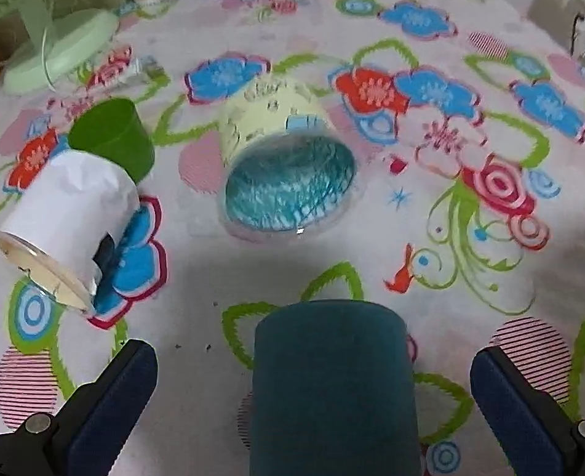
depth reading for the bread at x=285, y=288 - no bread in view
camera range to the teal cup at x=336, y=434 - 10.9 centimetres
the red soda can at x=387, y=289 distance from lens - not in this picture
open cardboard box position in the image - not in view
